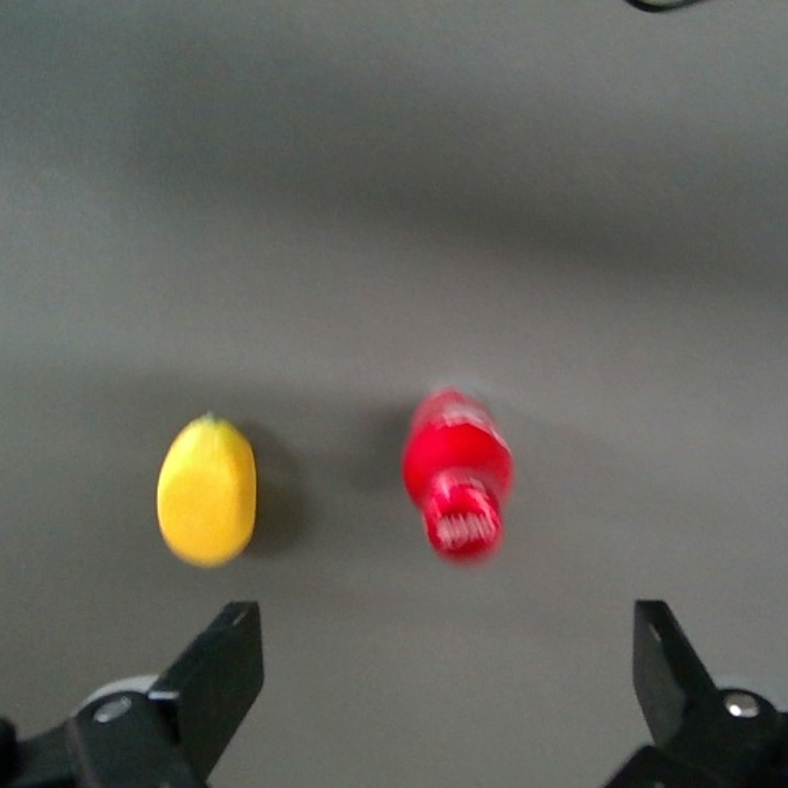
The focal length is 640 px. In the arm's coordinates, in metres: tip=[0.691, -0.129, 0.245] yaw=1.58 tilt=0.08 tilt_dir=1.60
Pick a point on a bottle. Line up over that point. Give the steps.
Bottle: at (457, 455)
Spot straight below the gripper: (437, 522)
Error right in the picture ≈ 0.009 m
Error up in the picture ≈ 0.014 m
Picture right, in the arm's axes = (cos(yaw), sin(yaw)) = (cos(1.58), sin(1.58)) = (-0.009, 1.000)
Picture up, in the arm's axes = (-sin(yaw), cos(yaw)) = (-1.000, -0.009)
Move = error right × picture right + error up × picture up = 0.009 × (-0.009, 1.000) + 0.014 × (-1.000, -0.009) = (-0.014, 0.009) m
New position = tip + move = (0.691, -0.129) + (-0.014, 0.009) = (0.677, -0.120) m
Distance to move = √((-0.014)² + 0.009²) = 0.017 m
Lined up already (within 0.02 m)? 0.017 < 0.02, so yes
